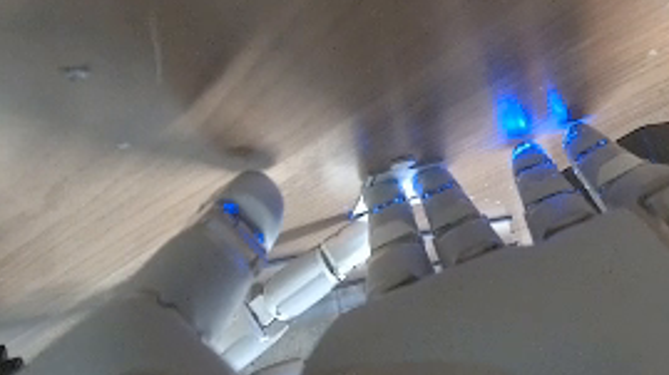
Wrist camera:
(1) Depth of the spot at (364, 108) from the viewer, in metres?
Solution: 0.141
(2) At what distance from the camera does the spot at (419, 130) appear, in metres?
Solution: 0.166
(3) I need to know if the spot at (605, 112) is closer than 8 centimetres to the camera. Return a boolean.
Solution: False
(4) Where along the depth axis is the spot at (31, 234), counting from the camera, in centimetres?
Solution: 18.4
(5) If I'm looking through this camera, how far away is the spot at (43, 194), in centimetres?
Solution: 15.6
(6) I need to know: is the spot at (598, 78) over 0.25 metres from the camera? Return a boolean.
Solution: False
